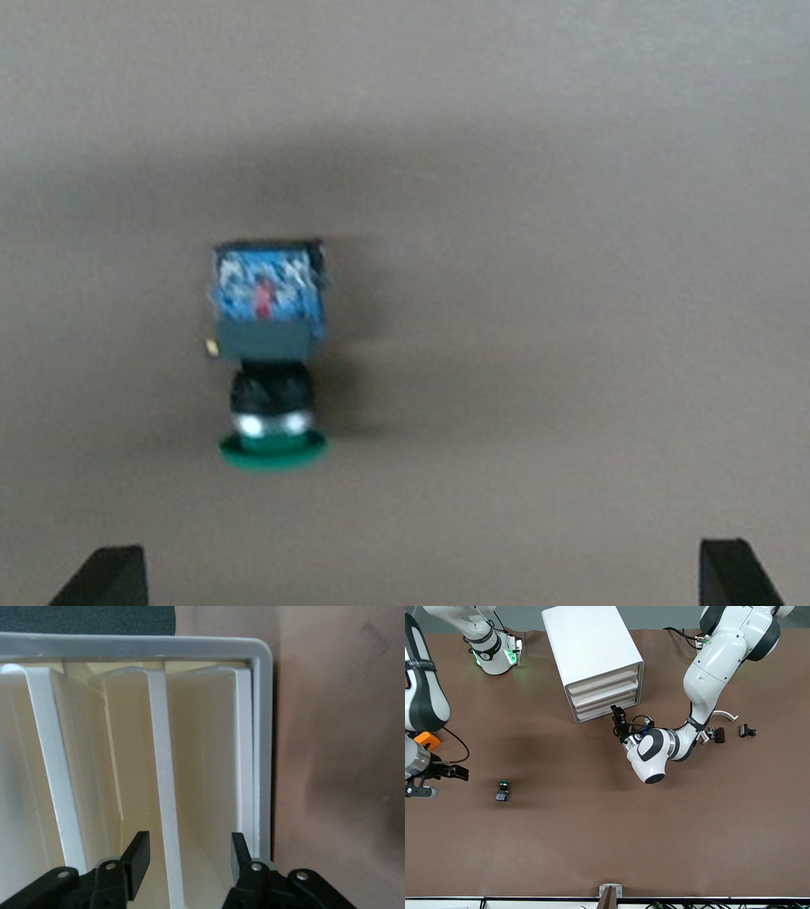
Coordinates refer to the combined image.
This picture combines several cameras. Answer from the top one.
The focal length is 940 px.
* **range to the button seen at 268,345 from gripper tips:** 16.5 centimeters.
